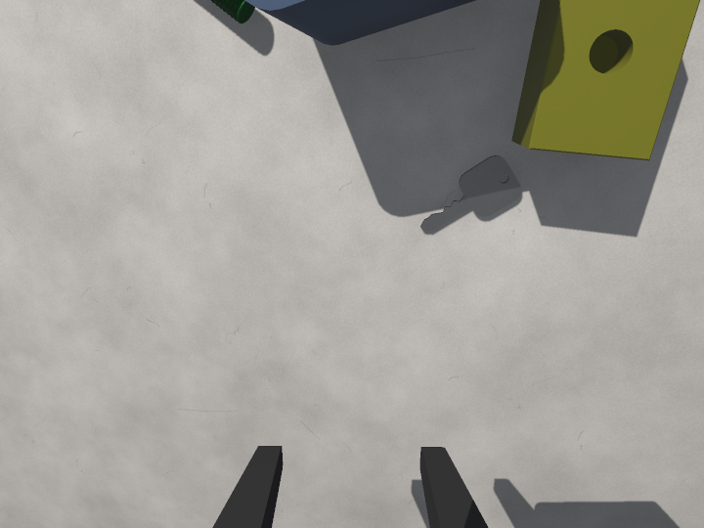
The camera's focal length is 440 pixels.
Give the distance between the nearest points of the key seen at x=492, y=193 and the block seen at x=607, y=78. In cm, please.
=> Roughly 0.7 cm
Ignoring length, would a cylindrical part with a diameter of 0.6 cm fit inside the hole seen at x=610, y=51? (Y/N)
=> Y
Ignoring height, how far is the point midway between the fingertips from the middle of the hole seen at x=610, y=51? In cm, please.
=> Roughly 13.4 cm
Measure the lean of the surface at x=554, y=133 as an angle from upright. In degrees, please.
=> Roughly 90°
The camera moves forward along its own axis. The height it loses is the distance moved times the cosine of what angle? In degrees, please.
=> Roughly 22°
